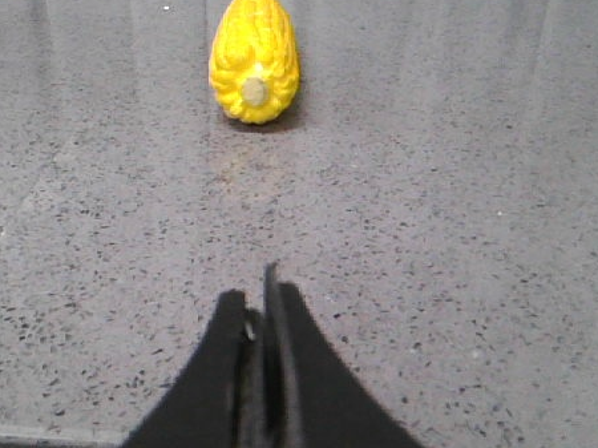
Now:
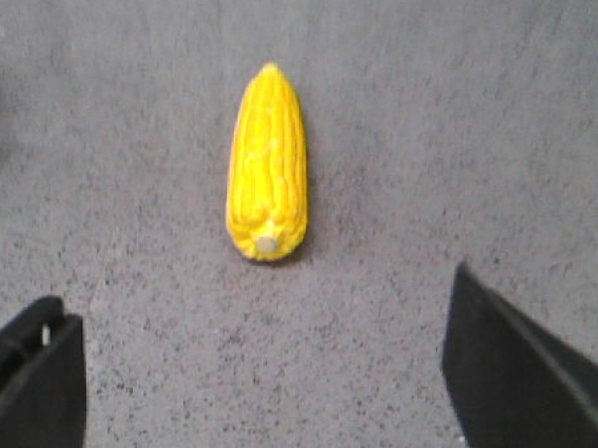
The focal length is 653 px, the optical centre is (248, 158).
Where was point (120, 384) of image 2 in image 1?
[84, 210]
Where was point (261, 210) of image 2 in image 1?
[247, 49]
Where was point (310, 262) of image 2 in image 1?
[303, 130]
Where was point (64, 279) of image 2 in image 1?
[27, 141]
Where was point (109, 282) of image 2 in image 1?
[78, 143]
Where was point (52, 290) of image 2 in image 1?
[12, 148]
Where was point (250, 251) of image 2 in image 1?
[236, 106]
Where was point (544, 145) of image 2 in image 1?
[544, 58]
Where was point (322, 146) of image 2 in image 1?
[312, 60]
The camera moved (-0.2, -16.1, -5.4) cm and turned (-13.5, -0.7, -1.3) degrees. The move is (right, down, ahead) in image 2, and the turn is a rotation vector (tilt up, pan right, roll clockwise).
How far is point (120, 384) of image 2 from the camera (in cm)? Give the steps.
Same point in image 1: (84, 210)
Lens distortion: small
With the camera's turn undone = (84, 210) rotated by (13.5, 0.7, 1.3) degrees = (92, 52)
Shift in y = 52 − 384 = -332 px
Pixels from centre = 52 − 158 = -106 px
Depth = (focal length × move down − pixels from centre × move ahead) / shift = (653 × (-16.1) − (-106) × (-5.4)) / (-332) = (-10513.3 − 572.4) / (-332) = -11085.7 / (-332) = 33.4 cm
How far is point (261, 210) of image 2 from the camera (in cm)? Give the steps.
Same point in image 1: (247, 49)
Lens distortion: small
With the camera's turn undone = (247, 49) rotated by (13.5, 0.7, 1.3) degrees = (260, -119)
Shift in y = -119 − 210 = -329 px
Pixels from centre = -119 − 158 = -277 px
Depth = (focal length × move down − pixels from centre × move ahead) / shift = (653 × (-16.1) − (-277) × (-5.4)) / (-329) = (-10513.3 − 1495.8) / (-329) = -12009.1 / (-329) = 36.5 cm
